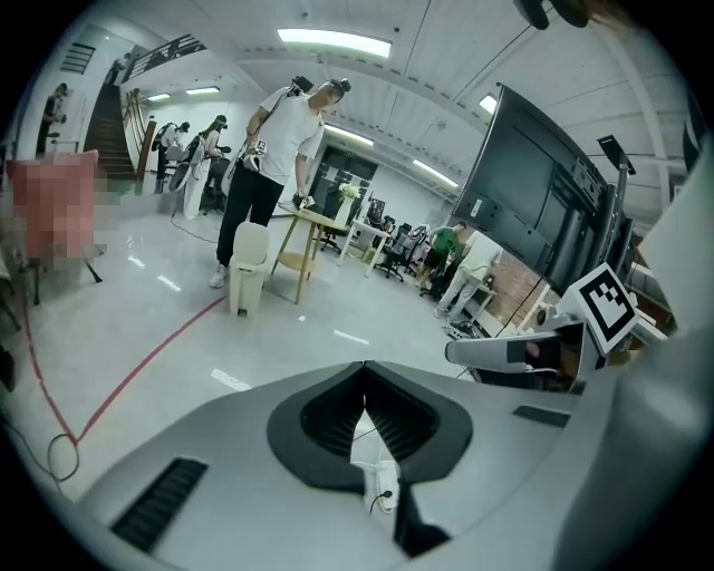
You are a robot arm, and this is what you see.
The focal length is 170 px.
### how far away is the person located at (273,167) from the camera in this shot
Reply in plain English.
Estimated at 0.94 meters.

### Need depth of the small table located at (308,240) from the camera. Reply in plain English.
Somewhere near 1.26 meters.

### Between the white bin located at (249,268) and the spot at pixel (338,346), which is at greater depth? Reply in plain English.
the spot at pixel (338,346)

